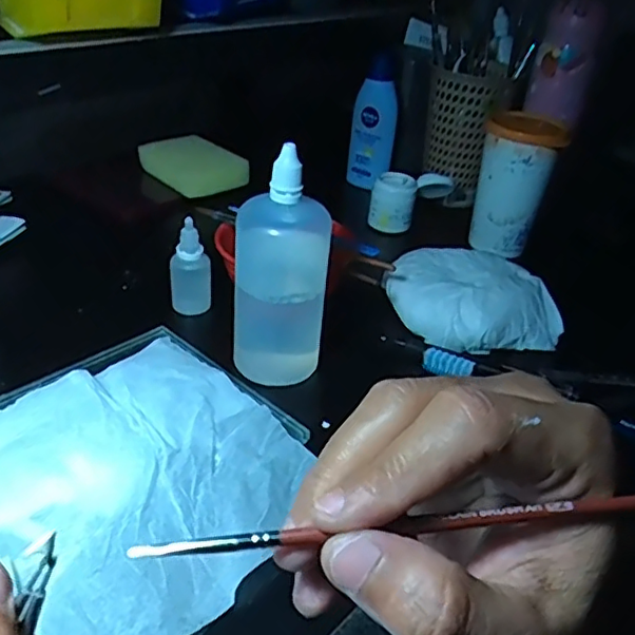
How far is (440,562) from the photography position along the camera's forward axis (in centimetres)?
15.9

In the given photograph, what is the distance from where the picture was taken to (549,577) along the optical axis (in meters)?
0.175

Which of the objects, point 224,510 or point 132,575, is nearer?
point 132,575

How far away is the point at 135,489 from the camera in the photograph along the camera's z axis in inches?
12.93

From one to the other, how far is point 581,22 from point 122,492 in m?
0.578

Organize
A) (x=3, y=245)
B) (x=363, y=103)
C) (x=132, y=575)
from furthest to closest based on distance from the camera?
(x=363, y=103) > (x=3, y=245) > (x=132, y=575)

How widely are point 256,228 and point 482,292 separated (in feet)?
0.610

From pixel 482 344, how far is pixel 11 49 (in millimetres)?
388

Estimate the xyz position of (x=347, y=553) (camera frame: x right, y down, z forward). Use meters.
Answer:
(0.007, 0.059, 0.160)

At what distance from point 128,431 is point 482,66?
0.570 meters

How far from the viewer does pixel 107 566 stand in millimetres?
296

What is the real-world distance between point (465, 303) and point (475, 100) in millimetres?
281

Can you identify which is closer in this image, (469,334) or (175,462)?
(175,462)

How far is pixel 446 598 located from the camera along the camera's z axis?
0.498 ft

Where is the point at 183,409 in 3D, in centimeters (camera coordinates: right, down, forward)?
(-8.0, 5.5, 38.2)

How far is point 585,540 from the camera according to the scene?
0.175 m

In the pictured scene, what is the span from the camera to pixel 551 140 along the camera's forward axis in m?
0.550

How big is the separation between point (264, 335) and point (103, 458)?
140 mm

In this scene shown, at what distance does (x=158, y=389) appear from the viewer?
0.391 metres

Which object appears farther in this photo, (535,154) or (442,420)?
(535,154)

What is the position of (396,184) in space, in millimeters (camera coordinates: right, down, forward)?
(77, -131, 628)

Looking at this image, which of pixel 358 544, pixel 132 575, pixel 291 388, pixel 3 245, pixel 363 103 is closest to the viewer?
pixel 358 544

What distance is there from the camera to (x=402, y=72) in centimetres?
72.7
